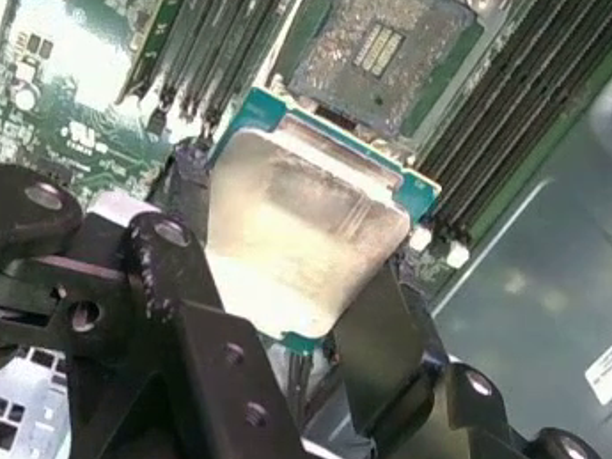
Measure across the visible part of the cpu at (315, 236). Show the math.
Physical span ≈ 4.2 cm
Endpoints: (210, 170), (373, 273)
Apparent span = √((373 − 210)² + (273 − 170)²) = 193 px
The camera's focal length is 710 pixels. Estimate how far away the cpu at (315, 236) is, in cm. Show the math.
Depth = focal length × physical span ÷ apparent span = 710 × 4.2 ÷ 193 = 15.5 cm
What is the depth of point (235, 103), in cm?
29.1
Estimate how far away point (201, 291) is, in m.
0.101
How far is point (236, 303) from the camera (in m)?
0.155
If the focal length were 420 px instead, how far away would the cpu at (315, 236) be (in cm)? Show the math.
Depth = focal length × physical span ÷ apparent span = 420 × 4.2 ÷ 193 = 9.1 cm
